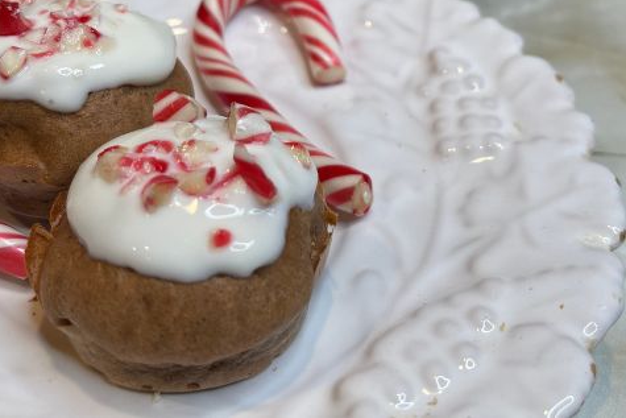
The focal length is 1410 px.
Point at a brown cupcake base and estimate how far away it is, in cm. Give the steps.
Pixel: (175, 313)
Endpoints: (44, 310), (305, 307)
Size in pixels = sqrt((305 - 44)^2 + (310 - 307)^2) = 261 px
Real size ≈ 4.8 cm
Distance from the camera = focal length * real size / size in pixels = 1410 * 4.8 / 261 = 25.9 cm
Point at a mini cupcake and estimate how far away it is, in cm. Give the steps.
Pixel: (185, 252)
Endpoints: (63, 331), (314, 168)
Size in pixels = sqrt((314 - 63)^2 + (331 - 168)^2) = 299 px
Real size ≈ 5.5 cm
Distance from the camera = focal length * real size / size in pixels = 1410 * 5.5 / 299 = 25.9 cm
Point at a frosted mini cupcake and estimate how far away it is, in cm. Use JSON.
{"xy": [53, 90], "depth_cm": 28.5}
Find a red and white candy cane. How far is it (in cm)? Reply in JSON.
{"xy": [316, 54], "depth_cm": 34.0}
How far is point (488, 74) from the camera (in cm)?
33.2
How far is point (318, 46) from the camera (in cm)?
34.1
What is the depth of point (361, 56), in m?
0.347
